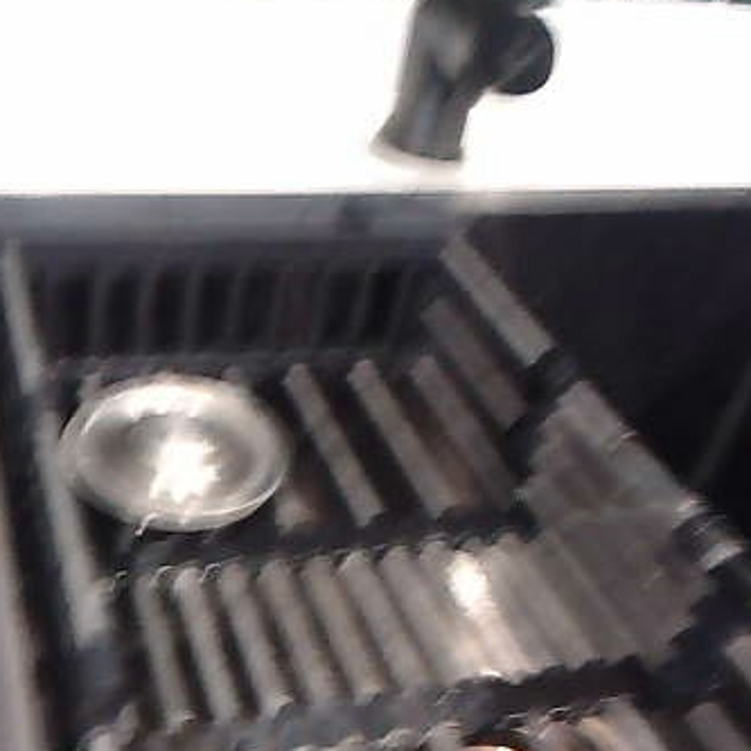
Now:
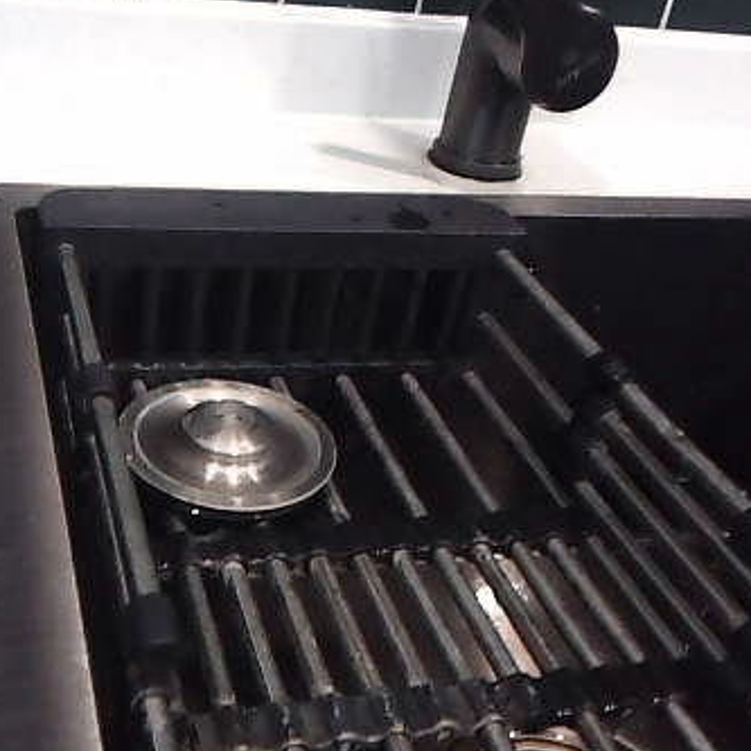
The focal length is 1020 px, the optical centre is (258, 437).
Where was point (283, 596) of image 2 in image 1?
[233, 609]
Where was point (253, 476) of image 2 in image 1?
[199, 491]
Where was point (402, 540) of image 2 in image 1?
[357, 540]
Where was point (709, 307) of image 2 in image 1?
[658, 287]
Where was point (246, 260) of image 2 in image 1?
[194, 257]
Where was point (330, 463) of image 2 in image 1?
[280, 467]
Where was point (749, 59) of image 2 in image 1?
[698, 26]
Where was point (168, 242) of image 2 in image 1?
[113, 241]
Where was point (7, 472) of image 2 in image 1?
out of view
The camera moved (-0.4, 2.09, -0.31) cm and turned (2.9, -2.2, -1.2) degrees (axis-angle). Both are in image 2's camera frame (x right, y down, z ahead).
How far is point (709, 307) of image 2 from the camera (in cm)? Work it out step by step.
In image 1: (658, 287)
Lens distortion: small
With the camera's turn undone = (658, 287) rotated by (-2.9, 2.2, 1.2) degrees = (704, 346)
Parallax in y = 346 - 307 = 39 px
Pixels from centre = 346 - 437 = -91 px
Depth = (focal length * move down - pixels from centre * move ahead) / parallax = (1020 * 2.09 - (-91) * (-0.31)) / 39 = (2131.8 - 28.21) / 39 = 2103.59 / 39 = 53.9 cm
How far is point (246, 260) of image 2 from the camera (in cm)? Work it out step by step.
In image 1: (194, 257)
Lens distortion: small
With the camera's turn undone = (194, 257) rotated by (-2.9, 2.2, 1.2) degrees = (237, 309)
Parallax in y = 309 - 260 = 49 px
Pixels from centre = 309 - 437 = -128 px
Depth = (focal length * move down - pixels from centre * move ahead) / parallax = (1020 * 2.09 - (-128) * (-0.31)) / 49 = (2131.8 - 39.68) / 49 = 2092.12 / 49 = 42.7 cm
